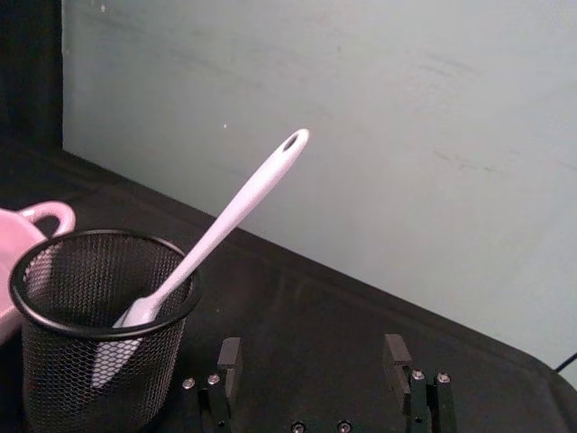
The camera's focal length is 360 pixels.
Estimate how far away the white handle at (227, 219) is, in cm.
20.5
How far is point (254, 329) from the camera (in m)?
0.329
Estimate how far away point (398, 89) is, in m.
0.634
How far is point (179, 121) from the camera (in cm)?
77.5
